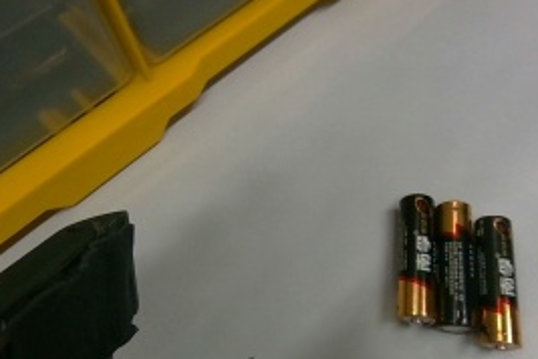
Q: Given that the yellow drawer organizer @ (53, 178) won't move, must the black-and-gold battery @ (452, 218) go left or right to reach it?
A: left
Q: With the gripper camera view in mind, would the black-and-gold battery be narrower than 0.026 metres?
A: yes
